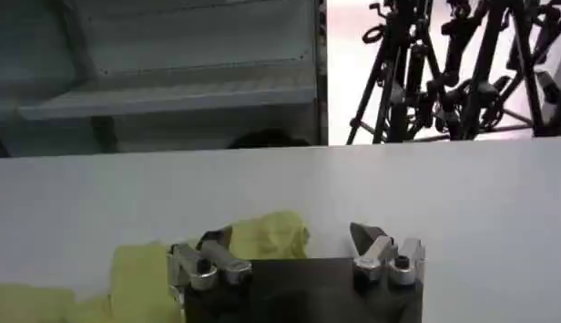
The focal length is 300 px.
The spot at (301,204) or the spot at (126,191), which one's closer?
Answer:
It's the spot at (301,204).
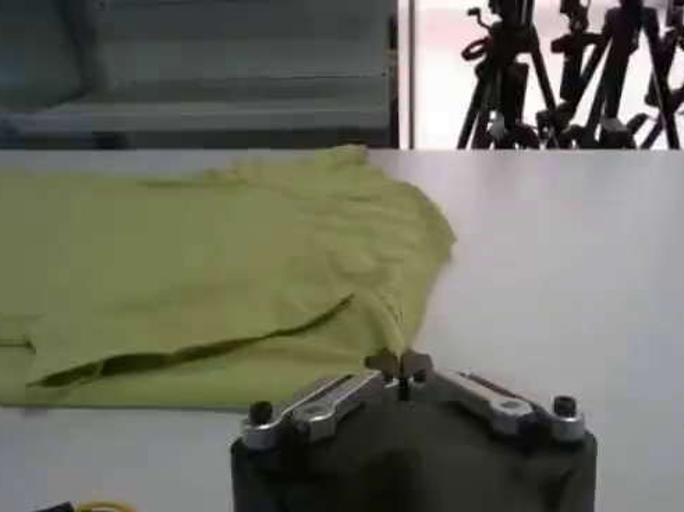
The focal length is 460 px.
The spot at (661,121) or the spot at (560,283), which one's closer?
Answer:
It's the spot at (560,283).
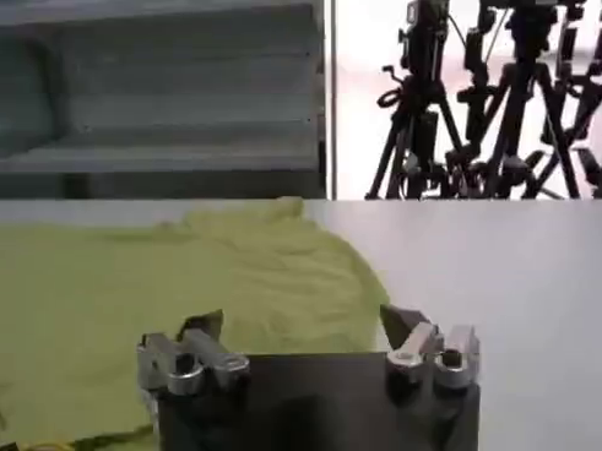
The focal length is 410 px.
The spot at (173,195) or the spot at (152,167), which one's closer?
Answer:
It's the spot at (152,167).
